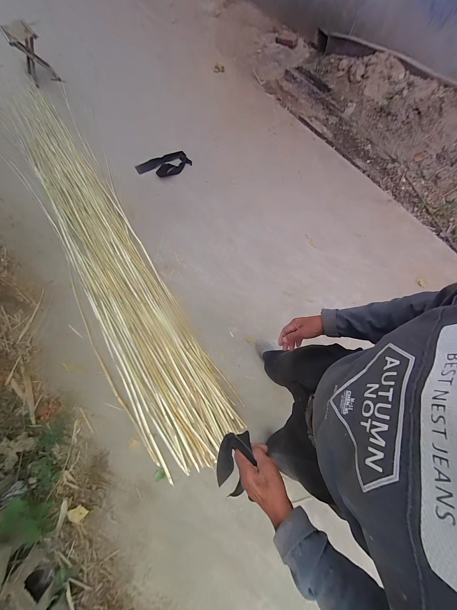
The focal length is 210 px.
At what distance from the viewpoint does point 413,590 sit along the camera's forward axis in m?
0.162

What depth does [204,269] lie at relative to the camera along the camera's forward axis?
1.495 meters

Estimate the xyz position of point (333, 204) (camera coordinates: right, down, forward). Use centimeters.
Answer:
(85.8, -82.2, 169.5)

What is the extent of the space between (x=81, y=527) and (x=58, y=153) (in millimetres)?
2650

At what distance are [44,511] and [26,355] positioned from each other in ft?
2.692

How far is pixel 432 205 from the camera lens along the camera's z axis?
5.665 feet

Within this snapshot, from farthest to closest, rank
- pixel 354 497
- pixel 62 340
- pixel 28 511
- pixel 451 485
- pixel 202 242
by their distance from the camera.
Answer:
1. pixel 202 242
2. pixel 62 340
3. pixel 28 511
4. pixel 354 497
5. pixel 451 485

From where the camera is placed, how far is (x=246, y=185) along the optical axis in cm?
171.5

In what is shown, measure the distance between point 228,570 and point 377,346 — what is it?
1.472 meters

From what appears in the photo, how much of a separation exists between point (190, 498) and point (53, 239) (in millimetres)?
1903

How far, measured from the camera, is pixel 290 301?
1.434m

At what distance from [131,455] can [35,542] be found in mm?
498

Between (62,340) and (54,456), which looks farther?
(62,340)

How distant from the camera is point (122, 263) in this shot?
143.2 centimetres

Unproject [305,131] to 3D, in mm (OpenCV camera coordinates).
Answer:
(694, -1558, 1857)

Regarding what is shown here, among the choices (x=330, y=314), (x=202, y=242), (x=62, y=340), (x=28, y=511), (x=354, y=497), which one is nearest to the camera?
(x=354, y=497)

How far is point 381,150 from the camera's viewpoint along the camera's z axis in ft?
6.036

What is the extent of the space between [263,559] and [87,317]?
1.669 meters

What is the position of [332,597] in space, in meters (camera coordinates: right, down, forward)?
(0.137, 0.385, 0.272)

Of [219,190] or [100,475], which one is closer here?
[100,475]

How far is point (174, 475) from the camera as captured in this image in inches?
43.79

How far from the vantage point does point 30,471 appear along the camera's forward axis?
1073 mm
